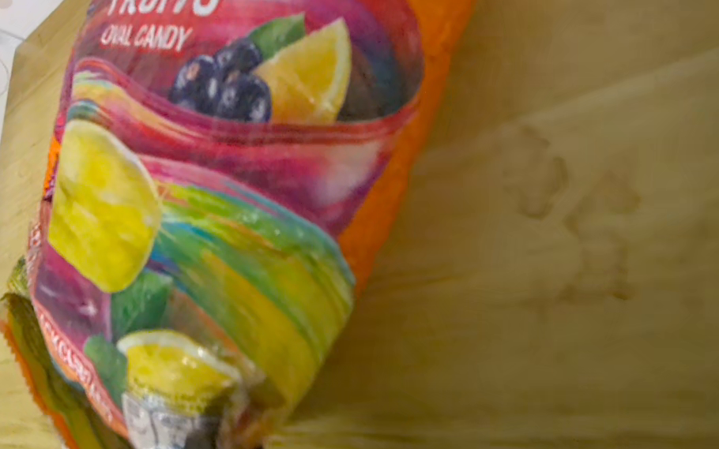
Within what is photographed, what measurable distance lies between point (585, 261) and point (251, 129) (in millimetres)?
54

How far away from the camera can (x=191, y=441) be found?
0.270 feet

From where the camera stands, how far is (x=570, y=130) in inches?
3.75

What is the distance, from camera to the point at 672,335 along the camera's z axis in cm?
8.6

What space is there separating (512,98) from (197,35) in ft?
0.186

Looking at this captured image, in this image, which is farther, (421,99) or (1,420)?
(1,420)

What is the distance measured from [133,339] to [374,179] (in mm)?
48

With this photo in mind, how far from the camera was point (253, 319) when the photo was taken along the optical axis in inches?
3.30

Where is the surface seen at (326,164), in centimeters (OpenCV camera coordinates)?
(-0.6, -0.9, 8.7)

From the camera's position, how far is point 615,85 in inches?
3.65

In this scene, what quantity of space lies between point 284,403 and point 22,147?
21.1cm

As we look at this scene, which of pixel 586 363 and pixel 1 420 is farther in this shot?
pixel 1 420

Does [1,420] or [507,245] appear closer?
[507,245]

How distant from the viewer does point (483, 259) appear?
10.0cm

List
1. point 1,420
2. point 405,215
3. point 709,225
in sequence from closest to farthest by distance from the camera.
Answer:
1. point 709,225
2. point 405,215
3. point 1,420

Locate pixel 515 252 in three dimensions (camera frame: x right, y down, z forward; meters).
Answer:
(0.024, 0.004, 0.097)

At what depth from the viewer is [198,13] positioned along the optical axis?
9.2 cm

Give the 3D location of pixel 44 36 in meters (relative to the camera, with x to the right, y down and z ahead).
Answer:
(-0.159, -0.089, 0.234)

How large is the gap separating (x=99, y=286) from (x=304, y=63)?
0.172 feet

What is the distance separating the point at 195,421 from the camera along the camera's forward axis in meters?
0.083

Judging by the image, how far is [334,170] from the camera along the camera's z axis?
0.087 m

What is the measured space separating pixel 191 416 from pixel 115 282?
2.5cm

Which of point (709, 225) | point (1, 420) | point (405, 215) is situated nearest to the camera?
point (709, 225)
